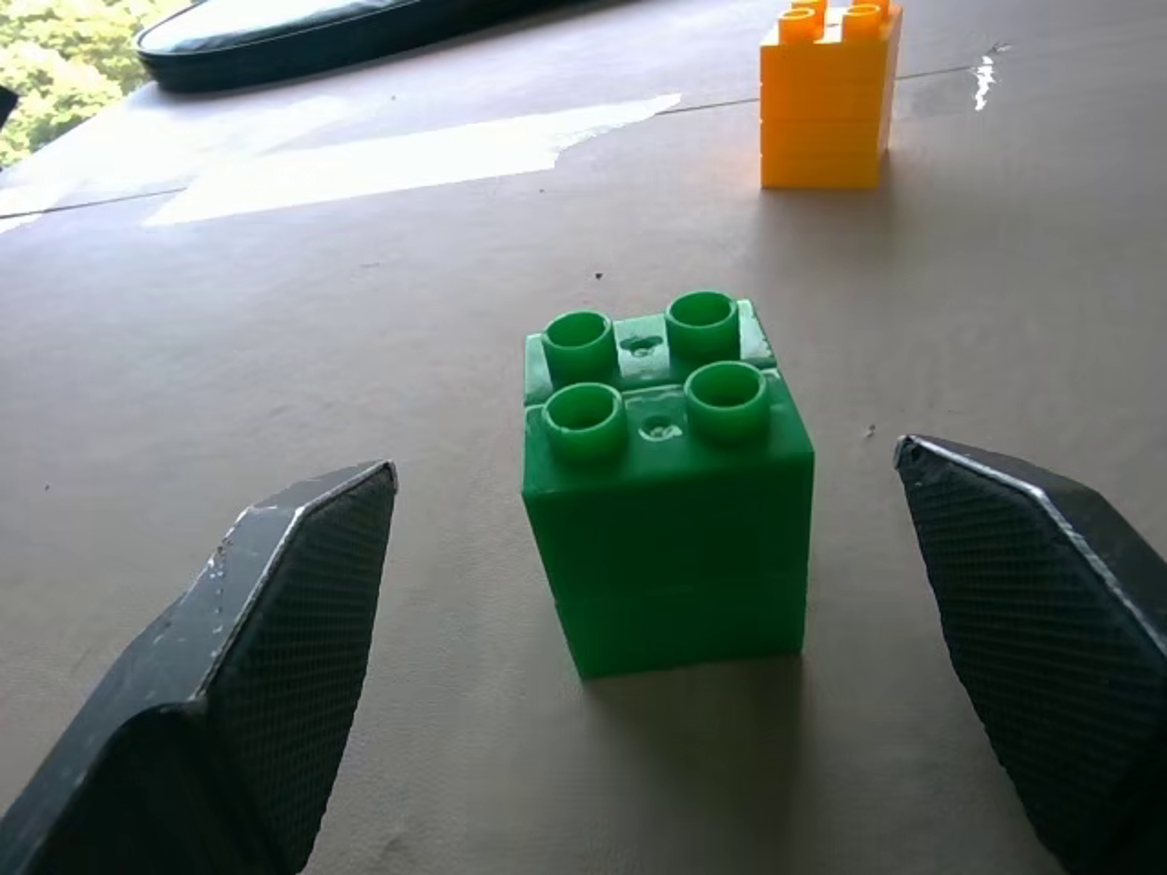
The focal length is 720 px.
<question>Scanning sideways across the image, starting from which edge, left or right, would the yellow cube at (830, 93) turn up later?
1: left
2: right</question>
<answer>1: left</answer>
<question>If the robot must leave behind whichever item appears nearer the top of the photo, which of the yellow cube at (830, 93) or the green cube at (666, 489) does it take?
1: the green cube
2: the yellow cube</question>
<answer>1: the green cube</answer>
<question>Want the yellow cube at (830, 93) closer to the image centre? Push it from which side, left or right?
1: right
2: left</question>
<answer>1: right</answer>
